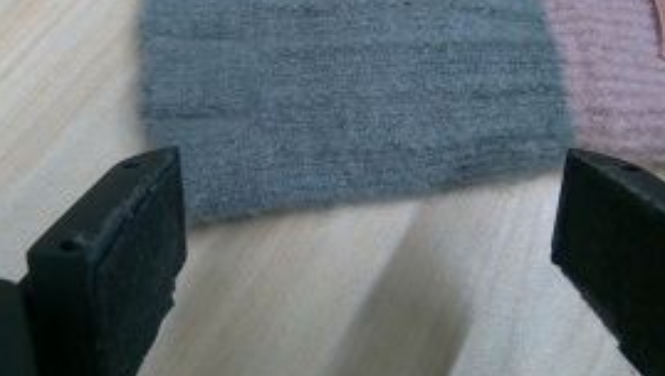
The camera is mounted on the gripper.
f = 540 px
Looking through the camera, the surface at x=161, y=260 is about 8.4 centimeters away.
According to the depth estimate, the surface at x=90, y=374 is 6.7 centimeters from the camera.
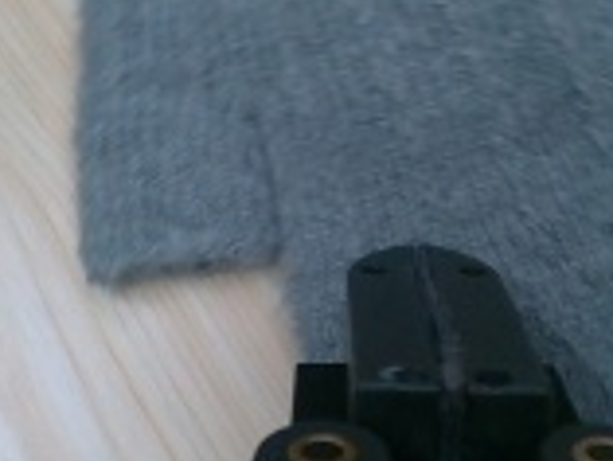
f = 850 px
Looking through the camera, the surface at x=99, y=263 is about 12.7 centimeters away.
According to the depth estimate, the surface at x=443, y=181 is 12.6 centimeters from the camera.
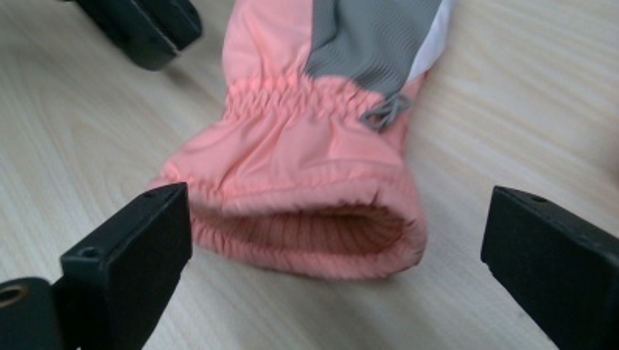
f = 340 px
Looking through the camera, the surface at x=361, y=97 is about 12.4 centimeters away.
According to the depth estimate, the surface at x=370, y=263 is 11.6 centimeters from the camera.
